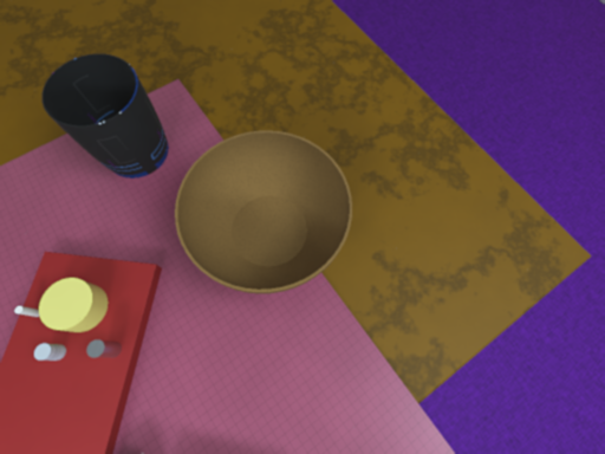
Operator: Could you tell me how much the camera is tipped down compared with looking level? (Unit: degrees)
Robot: 69
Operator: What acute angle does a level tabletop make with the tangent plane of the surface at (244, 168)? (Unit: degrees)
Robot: 57
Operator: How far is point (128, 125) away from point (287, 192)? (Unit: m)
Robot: 0.175
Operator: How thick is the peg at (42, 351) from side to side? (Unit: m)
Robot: 0.014
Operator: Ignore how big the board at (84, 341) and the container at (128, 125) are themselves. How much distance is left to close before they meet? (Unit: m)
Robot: 0.101
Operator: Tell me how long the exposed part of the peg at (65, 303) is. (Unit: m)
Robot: 0.029
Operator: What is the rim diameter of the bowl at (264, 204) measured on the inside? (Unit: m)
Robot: 0.161
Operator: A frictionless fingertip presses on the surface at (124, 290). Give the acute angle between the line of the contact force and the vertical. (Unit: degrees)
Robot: 0
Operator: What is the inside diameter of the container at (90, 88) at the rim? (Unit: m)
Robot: 0.086
